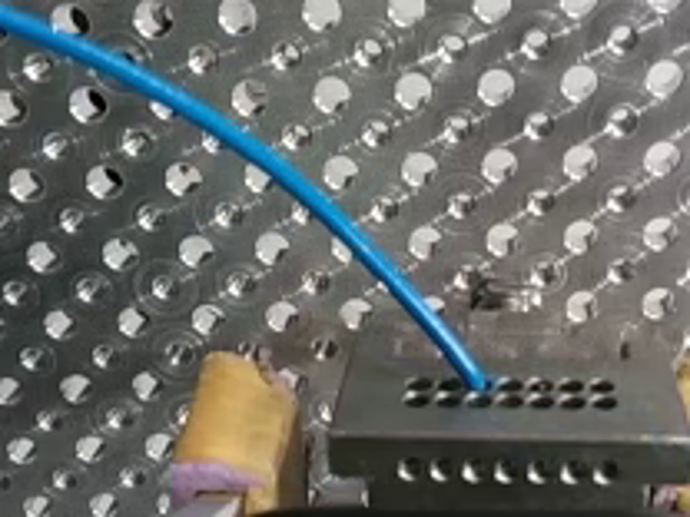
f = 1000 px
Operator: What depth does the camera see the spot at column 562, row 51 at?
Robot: About 234 millimetres.
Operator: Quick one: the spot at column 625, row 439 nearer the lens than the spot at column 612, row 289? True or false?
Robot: True.
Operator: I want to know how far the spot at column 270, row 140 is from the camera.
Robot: About 253 millimetres.
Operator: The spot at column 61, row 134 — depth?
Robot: About 260 millimetres.
